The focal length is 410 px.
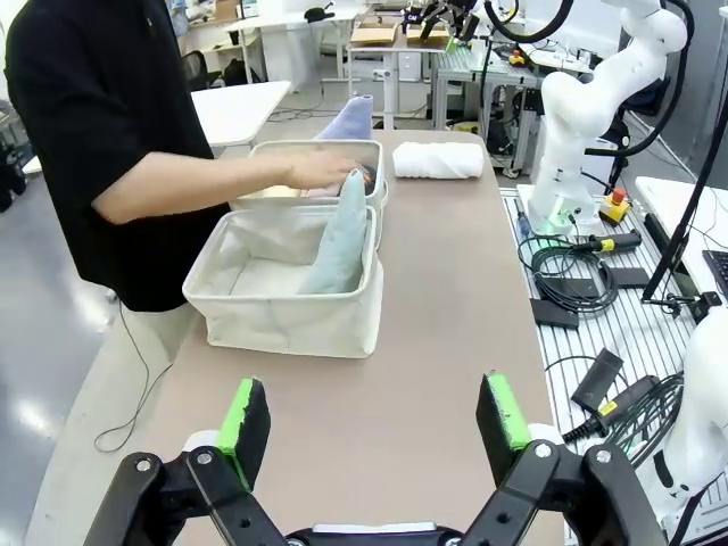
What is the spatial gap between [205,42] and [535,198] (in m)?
4.379

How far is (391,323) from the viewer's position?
0.671m

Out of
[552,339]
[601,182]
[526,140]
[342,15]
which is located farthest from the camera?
[342,15]

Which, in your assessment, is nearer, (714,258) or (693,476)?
(693,476)

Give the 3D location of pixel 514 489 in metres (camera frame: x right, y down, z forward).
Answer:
(0.035, 0.049, 0.082)

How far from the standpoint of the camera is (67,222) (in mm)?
595

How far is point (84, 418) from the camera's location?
1464mm

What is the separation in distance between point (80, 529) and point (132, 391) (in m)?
0.670

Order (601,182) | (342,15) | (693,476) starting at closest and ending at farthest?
(693,476)
(601,182)
(342,15)

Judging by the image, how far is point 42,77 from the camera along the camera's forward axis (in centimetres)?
39.0

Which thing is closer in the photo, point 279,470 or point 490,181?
point 279,470

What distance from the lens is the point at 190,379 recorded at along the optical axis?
607 mm

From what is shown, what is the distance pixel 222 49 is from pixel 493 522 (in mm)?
4393

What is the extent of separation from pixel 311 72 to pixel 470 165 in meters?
3.988

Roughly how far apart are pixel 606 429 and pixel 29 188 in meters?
4.747

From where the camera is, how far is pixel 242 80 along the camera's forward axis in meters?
3.813

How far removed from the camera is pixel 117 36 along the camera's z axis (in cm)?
47.7

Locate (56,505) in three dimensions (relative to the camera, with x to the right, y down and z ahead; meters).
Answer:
(-1.247, 0.929, 1.151)

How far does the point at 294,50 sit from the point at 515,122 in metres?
2.411

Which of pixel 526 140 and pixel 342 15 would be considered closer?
pixel 526 140

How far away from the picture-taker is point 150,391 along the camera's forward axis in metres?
1.572

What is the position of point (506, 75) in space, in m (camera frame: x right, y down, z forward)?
(0.828, -1.159, 2.075)

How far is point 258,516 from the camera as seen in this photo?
0.079m
